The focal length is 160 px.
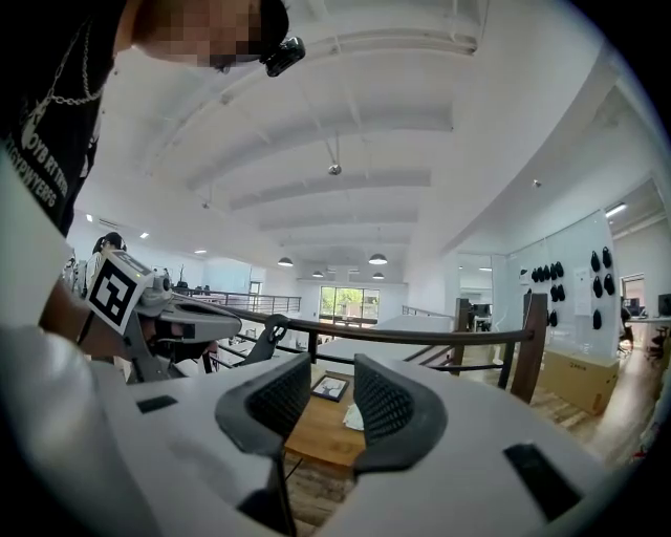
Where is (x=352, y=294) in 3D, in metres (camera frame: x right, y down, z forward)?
(0.663, 0.764, 6.124)

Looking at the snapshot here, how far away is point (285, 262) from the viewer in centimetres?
498.6

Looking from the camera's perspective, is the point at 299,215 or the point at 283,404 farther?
the point at 299,215

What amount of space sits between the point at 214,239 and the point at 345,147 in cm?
461.5

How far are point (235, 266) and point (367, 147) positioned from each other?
17.754 feet

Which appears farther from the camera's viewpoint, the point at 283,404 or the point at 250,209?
the point at 250,209

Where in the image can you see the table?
[316, 435]

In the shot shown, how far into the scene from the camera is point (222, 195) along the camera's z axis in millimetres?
3593

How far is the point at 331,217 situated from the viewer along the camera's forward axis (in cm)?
477.0

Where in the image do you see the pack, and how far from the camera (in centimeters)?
(353, 419), 45.1 centimeters

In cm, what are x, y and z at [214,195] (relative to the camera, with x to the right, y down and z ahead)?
(-325.1, -212.2, 337.6)

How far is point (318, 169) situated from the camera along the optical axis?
9.653 ft

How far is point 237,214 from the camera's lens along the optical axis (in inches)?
176.13

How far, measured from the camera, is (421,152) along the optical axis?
2.213 metres

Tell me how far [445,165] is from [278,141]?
110.35 inches

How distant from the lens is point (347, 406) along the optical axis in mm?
567

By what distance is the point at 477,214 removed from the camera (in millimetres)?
1346

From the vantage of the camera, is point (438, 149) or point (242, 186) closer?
point (438, 149)

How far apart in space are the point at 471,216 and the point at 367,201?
2.790 metres
